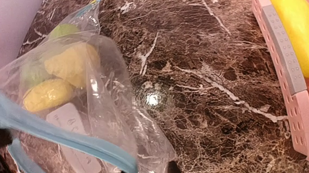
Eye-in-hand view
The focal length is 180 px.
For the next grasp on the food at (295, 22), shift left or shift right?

Right, as far as I can tell.

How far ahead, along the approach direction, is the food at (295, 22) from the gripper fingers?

7.7 cm ahead.

